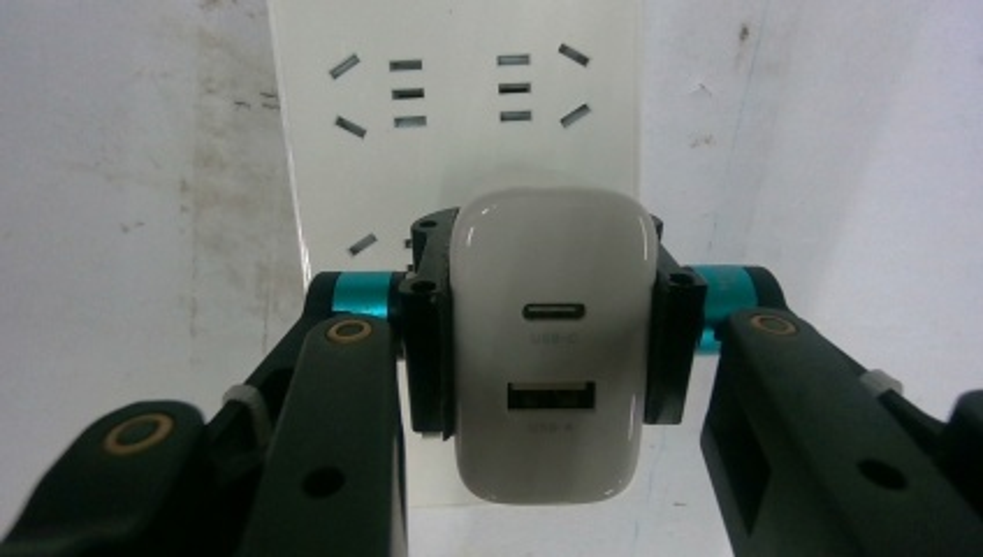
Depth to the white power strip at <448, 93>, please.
~11.9 cm
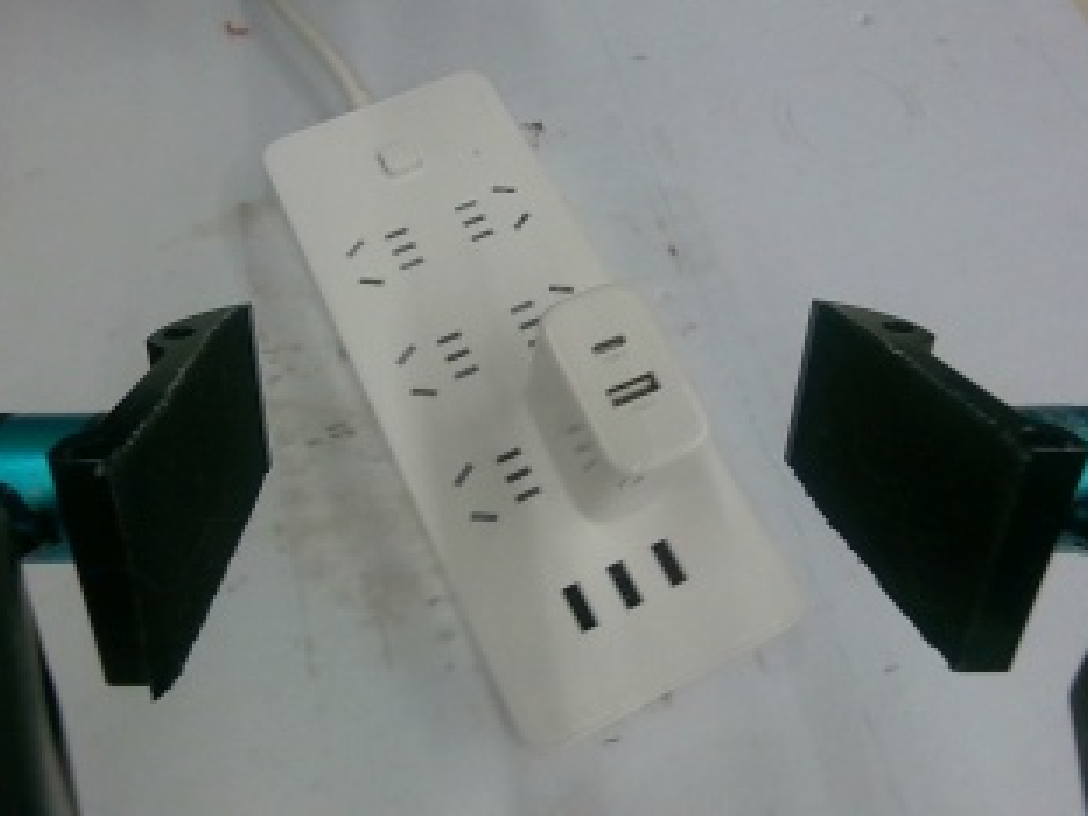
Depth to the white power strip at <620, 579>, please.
~20.9 cm
